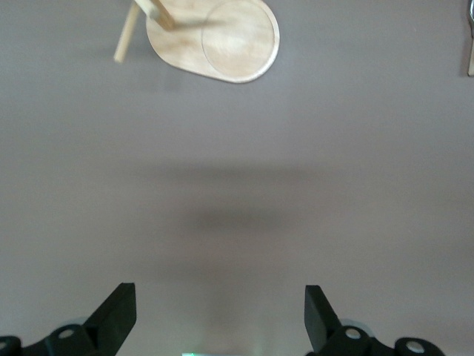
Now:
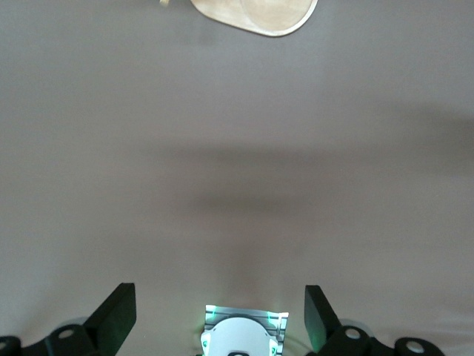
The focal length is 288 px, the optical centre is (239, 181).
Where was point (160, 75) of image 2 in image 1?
[128, 121]
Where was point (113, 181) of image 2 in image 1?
[83, 226]
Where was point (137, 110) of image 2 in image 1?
[106, 155]
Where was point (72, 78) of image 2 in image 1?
[40, 125]
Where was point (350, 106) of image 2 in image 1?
[317, 147]
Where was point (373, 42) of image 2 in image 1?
[334, 86]
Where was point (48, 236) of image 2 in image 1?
[13, 285]
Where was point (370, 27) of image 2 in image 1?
[330, 73]
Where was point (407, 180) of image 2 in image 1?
[379, 217]
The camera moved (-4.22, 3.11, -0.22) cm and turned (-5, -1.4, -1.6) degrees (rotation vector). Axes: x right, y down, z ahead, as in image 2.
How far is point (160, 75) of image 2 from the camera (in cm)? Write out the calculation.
Same point in image 1: (128, 121)
Lens distortion: small
Without the rotation = (128, 121) rotated by (5, 1.4, 1.6) degrees = (136, 92)
Disparity in x = 136 - 160 = -24 px
Pixels from centre = 136 - 239 = -103 px
Depth = (focal length * move right - pixels from centre * move ahead) / disparity = (288 * (-4.22) - (-103) * (-0.22)) / (-24) = (-1215.36 - 22.66) / (-24) = -1238.02 / (-24) = 51.6 cm
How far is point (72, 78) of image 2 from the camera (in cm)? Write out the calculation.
Same point in image 1: (40, 125)
Lens distortion: small
Without the rotation = (40, 125) rotated by (5, 1.4, 1.6) degrees = (48, 94)
Disparity in x = 48 - 72 = -24 px
Pixels from centre = 48 - 239 = -191 px
Depth = (focal length * move right - pixels from centre * move ahead) / disparity = (288 * (-4.22) - (-191) * (-0.22)) / (-24) = (-1215.36 - 42.02) / (-24) = -1257.38 / (-24) = 52.4 cm
